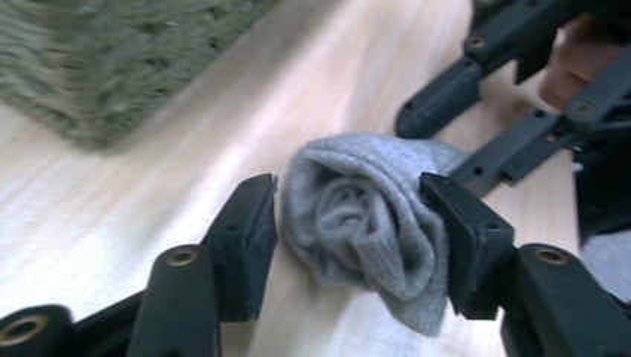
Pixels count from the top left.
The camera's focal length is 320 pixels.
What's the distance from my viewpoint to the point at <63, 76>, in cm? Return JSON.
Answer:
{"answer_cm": 6.9}
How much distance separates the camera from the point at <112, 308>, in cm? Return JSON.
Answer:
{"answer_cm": 6.0}
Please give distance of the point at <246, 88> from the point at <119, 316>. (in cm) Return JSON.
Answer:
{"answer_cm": 9.4}
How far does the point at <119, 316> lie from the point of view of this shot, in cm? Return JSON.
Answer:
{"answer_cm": 6.0}
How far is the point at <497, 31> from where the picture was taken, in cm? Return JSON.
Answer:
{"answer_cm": 12.6}
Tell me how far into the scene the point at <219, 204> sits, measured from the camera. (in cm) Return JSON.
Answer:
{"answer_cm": 10.5}
